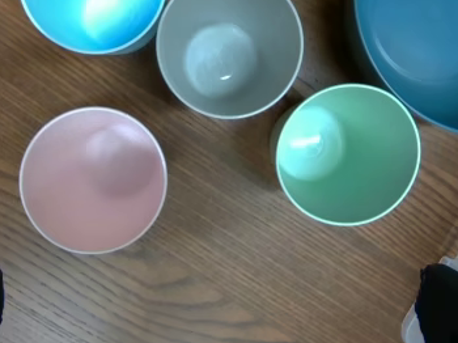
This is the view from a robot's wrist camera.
1. Listing the pink cup at (94, 177) and the green cup at (347, 144) by position from left to right, someone accidentally reversed the order. Which ended up first, the pink cup at (94, 177) or the green cup at (347, 144)?
the green cup
2. If the image were wrongly displayed as its mirror image, which way would one look from the green cup at (347, 144) to find the pink cup at (94, 177), left or right?
right
